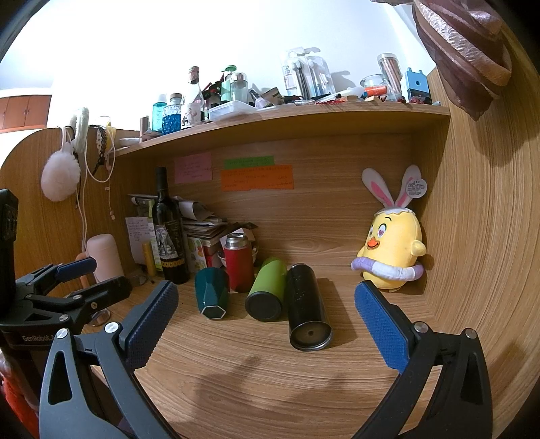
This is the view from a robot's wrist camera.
Q: What translation vector, in centimeters, points from the camera to the red flask? Axes: x forward, y right, z up.
A: (44.2, -5.8, -9.0)
